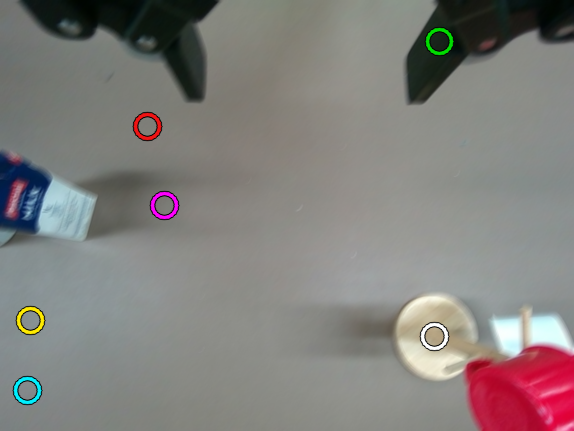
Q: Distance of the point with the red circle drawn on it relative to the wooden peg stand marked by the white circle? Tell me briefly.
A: Roughly 22.4 in.
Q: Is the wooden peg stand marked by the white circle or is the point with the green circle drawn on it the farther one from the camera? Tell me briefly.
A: My answer is the wooden peg stand marked by the white circle.
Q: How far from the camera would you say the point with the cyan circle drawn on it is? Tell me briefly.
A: Roughly 20.1 in.
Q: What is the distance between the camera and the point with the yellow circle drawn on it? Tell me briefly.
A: Roughly 20.8 in from the viewpoint.
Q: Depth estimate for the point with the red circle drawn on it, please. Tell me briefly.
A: Around 23.1 in.
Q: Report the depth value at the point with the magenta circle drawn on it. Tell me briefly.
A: 22.2 in or so.
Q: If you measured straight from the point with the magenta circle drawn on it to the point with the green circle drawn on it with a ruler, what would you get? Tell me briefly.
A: They're about 20.1 in apart.
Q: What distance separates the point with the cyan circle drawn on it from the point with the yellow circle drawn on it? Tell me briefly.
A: I'd say 3.9 in.
